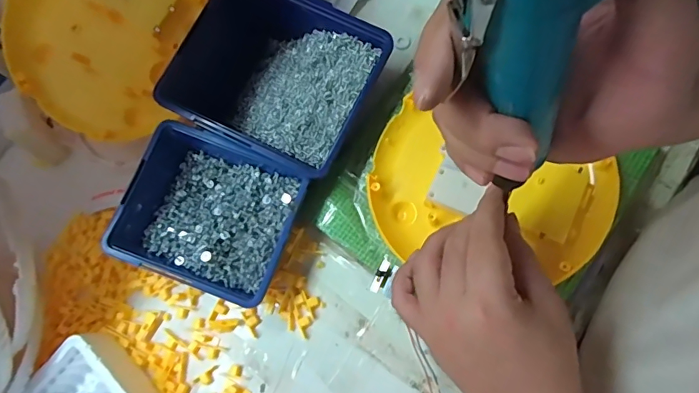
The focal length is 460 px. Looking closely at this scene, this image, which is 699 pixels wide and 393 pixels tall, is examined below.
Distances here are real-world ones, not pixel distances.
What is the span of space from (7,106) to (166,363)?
28.4 centimetres

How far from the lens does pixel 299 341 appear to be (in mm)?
396

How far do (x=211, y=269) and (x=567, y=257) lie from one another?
10.87 inches

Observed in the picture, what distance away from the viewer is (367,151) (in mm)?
415

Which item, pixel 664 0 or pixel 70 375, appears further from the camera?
pixel 70 375

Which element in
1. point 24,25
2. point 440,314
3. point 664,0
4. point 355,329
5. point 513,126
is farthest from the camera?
point 24,25

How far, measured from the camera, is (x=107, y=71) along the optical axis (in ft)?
1.46

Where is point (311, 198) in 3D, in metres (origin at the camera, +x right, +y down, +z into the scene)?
(-0.034, 0.001, 0.418)

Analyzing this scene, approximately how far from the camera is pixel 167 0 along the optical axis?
0.43 metres

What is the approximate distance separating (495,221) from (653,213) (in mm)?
187

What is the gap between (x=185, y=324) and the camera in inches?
16.55

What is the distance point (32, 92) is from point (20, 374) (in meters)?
0.24

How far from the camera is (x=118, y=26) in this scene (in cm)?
44.5

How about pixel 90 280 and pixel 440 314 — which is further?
pixel 90 280

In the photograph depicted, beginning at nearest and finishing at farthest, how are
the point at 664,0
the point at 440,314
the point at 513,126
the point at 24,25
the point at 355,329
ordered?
the point at 664,0, the point at 513,126, the point at 440,314, the point at 355,329, the point at 24,25

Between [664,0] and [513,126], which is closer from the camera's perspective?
[664,0]

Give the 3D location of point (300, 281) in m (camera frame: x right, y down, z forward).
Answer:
(-0.042, 0.073, 0.404)

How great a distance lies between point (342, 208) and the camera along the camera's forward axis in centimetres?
40.3

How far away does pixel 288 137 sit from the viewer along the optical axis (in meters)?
0.40

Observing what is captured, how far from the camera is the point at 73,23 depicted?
0.44 meters

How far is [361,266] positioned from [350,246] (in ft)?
0.07

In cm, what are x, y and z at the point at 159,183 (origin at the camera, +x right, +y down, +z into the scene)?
(-17.7, -1.3, 44.2)

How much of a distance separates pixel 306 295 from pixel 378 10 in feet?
0.96
